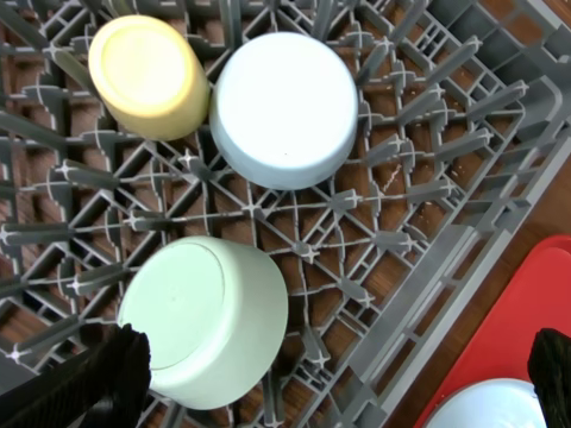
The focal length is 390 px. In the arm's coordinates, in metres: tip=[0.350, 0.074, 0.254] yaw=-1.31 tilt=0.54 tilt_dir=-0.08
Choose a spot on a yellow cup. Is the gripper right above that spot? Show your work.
Yellow cup: at (146, 73)
Where the gripper would land: (285, 275)
Error right in the picture ≈ -0.085 m
Error up in the picture ≈ 0.121 m
Picture right, in the arm's axes = (cos(yaw), sin(yaw)) = (cos(-1.31), sin(-1.31)) = (0.258, -0.966)
Picture up, in the arm's axes = (-sin(yaw), cos(yaw)) = (0.966, 0.258)
Move = error right × picture right + error up × picture up = -0.085 × (0.258, -0.966) + 0.121 × (0.966, 0.258) = (0.095, 0.113) m
Goal = tip + move = (0.350, 0.074) + (0.095, 0.113) = (0.445, 0.187) m
Length of the move = √(0.095² + 0.113²) = 0.148 m
Lined up (within 0.02 m)? 0.148 ≥ 0.02, so no
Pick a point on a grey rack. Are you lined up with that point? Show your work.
Grey rack: at (483, 83)
Where the gripper would land: (285, 275)
Error right in the picture ≈ 0.200 m
Error up in the picture ≈ 0.184 m
Picture right, in the arm's axes = (cos(yaw), sin(yaw)) = (cos(-1.31), sin(-1.31)) = (0.258, -0.966)
Picture up, in the arm's axes = (-sin(yaw), cos(yaw)) = (0.966, 0.258)
Move = error right × picture right + error up × picture up = 0.200 × (0.258, -0.966) + 0.184 × (0.966, 0.258) = (0.229, -0.146) m
Goal = tip + move = (0.350, 0.074) + (0.229, -0.146) = (0.579, -0.072) m
Length of the move = √(0.229² + (-0.146)²) = 0.272 m
Lined up (within 0.02 m)? 0.272 ≥ 0.02, so no
